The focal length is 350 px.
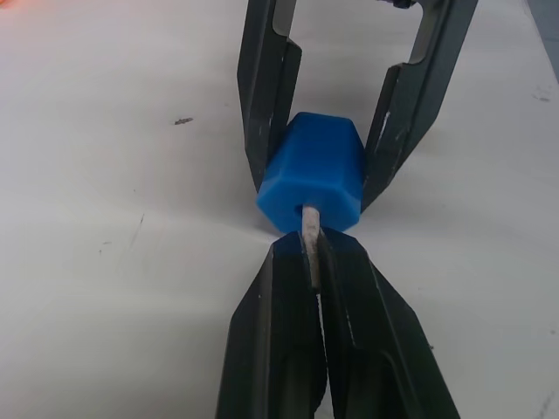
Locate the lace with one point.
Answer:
[309, 229]

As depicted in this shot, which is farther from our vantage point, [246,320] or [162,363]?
[162,363]

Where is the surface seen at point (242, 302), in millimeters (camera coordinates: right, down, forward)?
(-8, 19, 71)

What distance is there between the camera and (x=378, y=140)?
9.9 cm

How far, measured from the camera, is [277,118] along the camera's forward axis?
10.6cm

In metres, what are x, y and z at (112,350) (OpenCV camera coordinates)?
(-0.051, 0.043, 0.103)

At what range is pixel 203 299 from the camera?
11.0 centimetres

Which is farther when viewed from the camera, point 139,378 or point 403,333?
point 139,378

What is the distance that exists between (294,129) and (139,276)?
2.79 inches

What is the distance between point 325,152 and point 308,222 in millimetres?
22

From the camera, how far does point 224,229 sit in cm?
12.2

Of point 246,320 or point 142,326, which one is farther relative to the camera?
point 142,326

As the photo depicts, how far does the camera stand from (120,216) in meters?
0.127

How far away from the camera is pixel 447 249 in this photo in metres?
0.116

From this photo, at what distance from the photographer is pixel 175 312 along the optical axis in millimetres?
108

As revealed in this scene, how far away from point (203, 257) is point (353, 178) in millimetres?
56

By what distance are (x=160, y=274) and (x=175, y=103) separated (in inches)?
3.18

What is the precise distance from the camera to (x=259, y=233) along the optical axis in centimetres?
12.0
